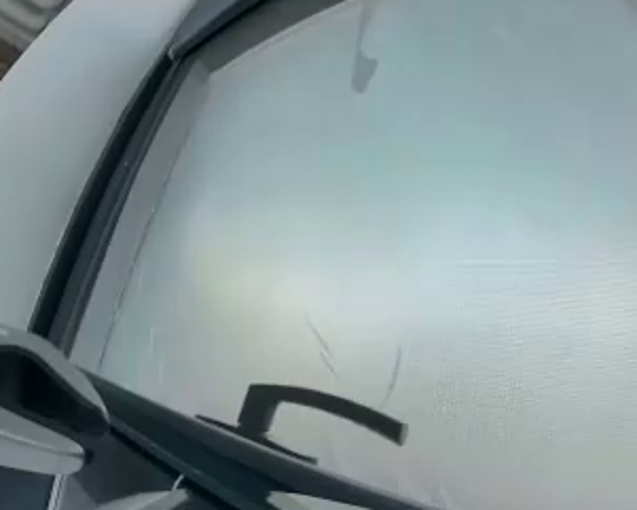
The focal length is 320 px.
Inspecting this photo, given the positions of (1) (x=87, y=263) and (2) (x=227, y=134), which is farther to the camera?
(2) (x=227, y=134)

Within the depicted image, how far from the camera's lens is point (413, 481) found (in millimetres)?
179

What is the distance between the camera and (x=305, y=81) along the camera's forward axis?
0.48 meters

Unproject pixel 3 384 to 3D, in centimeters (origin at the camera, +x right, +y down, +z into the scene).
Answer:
(-19.5, 7.2, 12.5)

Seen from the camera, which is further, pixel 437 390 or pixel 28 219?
pixel 28 219

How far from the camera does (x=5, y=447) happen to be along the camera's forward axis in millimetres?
90

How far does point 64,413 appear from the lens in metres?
0.14

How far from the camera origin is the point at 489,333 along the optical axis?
213mm

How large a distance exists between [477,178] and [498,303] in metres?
0.11

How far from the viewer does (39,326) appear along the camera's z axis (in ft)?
1.22

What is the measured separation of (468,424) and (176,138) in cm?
65.7

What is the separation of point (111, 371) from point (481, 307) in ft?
1.55

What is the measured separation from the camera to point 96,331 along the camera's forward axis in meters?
0.41

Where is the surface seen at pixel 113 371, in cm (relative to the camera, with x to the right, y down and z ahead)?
(-30.0, 16.4, 38.2)

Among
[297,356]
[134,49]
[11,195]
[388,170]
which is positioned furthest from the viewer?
[134,49]

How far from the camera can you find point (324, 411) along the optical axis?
0.22 metres

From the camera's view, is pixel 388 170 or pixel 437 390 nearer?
pixel 437 390

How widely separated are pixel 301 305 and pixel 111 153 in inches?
19.58

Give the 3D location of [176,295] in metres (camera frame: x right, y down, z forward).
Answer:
(-0.182, 0.048, 0.386)

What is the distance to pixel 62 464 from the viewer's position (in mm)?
107

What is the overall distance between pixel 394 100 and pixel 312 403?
12.97 inches

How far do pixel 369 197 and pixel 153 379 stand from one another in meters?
0.32

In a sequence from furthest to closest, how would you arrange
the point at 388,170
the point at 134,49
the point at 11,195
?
the point at 134,49
the point at 11,195
the point at 388,170
